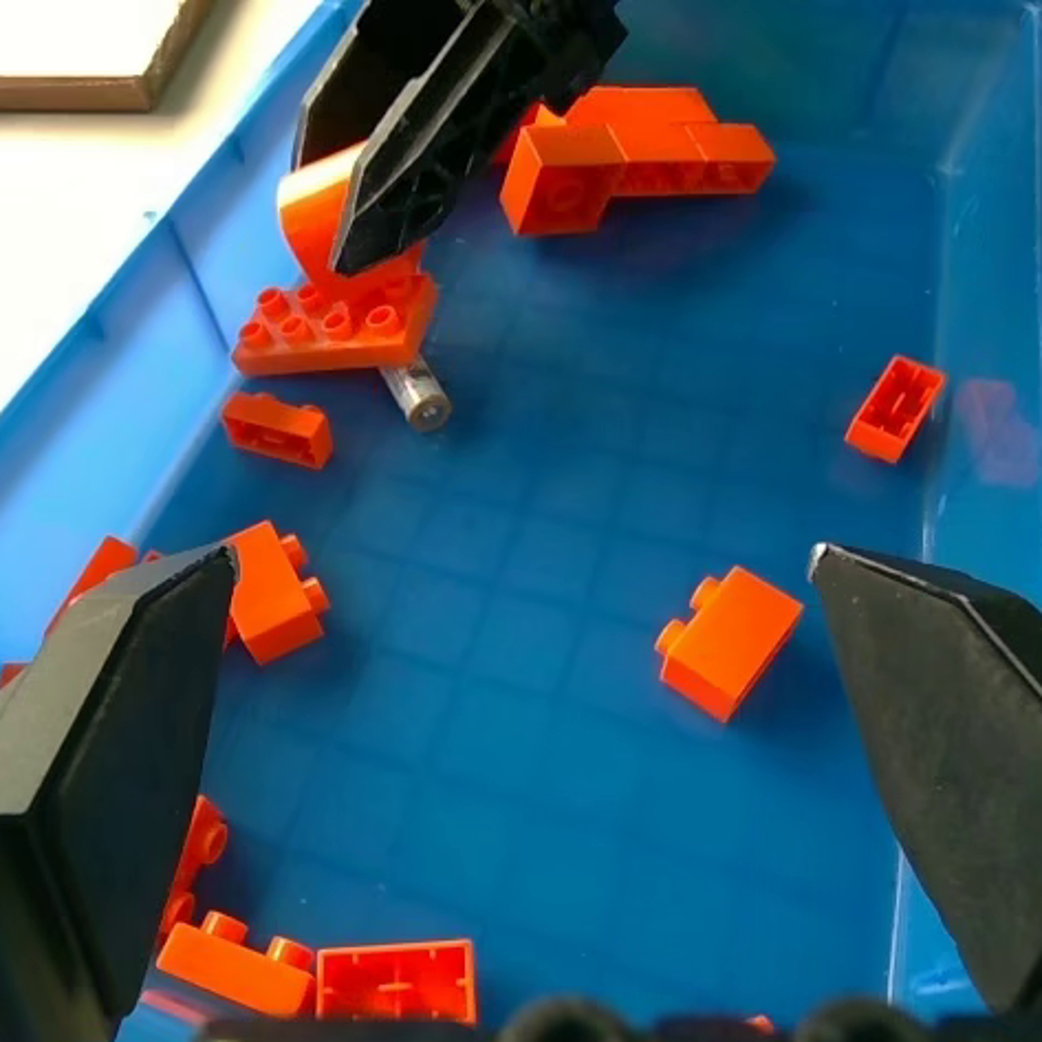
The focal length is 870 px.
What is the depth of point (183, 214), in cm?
23.7
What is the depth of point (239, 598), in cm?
21.2
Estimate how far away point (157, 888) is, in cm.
7.7
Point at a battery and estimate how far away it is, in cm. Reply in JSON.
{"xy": [415, 399], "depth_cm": 24.4}
